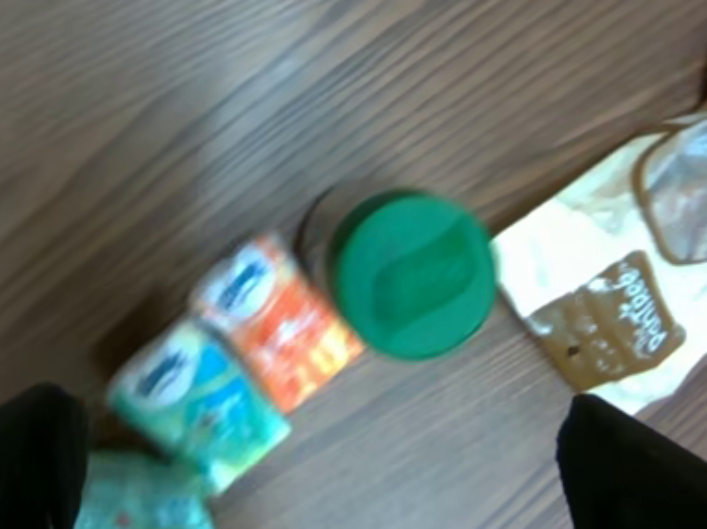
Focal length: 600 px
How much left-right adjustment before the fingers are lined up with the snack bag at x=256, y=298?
2.8 cm to the left.

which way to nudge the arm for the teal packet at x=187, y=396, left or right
Left.

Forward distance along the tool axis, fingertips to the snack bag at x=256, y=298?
15.9 cm.

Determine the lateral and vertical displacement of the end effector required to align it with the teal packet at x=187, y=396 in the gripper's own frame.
5.9 cm to the left, 12.7 cm down.

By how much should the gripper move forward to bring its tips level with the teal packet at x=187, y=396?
13.8 cm.

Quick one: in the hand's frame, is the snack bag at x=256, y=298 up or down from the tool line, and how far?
8.7 cm down.

